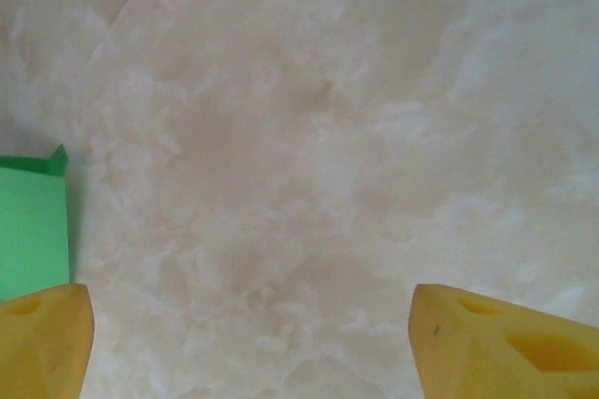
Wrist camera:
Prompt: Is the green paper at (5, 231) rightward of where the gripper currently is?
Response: No.

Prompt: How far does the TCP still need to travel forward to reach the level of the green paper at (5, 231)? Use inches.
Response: 6.4 in from the fingertips.

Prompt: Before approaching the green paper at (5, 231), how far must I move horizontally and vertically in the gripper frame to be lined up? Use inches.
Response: The gripper should go 5.9 in to the left and 4.2 in down.

